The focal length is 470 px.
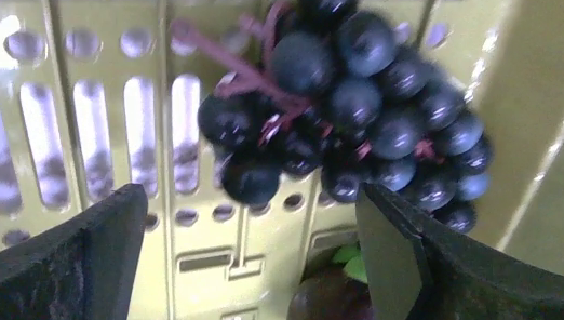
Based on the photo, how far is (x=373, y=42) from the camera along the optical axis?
5.11 inches

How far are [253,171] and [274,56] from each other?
35 millimetres

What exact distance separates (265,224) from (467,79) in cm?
10.9

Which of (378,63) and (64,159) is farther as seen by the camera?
(64,159)

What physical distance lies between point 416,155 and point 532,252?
0.068 m

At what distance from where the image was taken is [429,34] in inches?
7.05

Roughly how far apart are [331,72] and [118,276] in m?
0.079

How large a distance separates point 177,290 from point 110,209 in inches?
4.63

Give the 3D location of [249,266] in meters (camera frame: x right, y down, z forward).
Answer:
(-0.016, 0.051, 0.228)

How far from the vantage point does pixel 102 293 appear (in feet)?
0.346

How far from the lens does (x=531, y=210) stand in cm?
19.4

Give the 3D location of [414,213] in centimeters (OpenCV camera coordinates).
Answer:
(3.2, 1.3, 11.3)

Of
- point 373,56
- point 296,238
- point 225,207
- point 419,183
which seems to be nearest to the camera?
point 373,56

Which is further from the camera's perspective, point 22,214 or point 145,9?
point 22,214

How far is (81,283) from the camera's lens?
0.311 feet

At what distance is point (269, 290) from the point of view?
0.795 feet

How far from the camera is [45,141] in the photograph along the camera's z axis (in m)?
0.157

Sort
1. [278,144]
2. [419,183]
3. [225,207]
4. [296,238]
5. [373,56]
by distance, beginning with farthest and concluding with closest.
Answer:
[296,238] > [225,207] > [419,183] > [278,144] > [373,56]

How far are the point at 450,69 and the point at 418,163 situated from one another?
0.147 feet

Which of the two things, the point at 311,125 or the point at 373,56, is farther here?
the point at 311,125

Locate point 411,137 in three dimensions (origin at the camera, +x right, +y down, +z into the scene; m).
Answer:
(0.041, -0.007, 0.149)

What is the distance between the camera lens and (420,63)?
144 mm

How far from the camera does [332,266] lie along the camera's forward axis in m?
0.237
